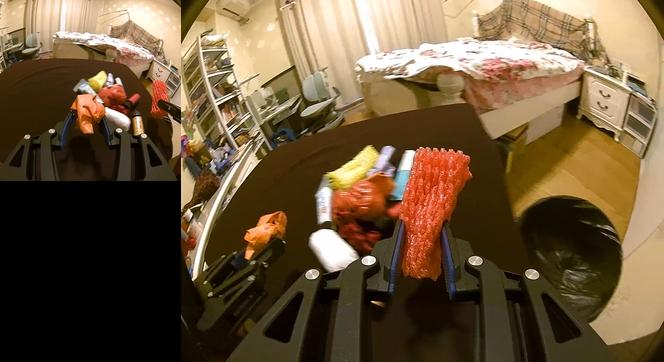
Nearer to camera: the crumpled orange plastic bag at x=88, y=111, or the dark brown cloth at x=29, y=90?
crumpled orange plastic bag

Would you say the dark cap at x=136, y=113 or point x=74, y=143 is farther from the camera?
dark cap at x=136, y=113

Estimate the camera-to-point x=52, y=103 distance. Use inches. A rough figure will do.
8

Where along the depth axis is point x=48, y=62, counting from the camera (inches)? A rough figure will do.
15

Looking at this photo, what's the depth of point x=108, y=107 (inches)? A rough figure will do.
8

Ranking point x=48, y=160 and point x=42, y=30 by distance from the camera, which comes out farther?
point x=42, y=30

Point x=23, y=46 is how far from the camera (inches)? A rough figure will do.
65

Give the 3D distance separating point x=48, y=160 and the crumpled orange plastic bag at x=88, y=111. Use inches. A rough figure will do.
3

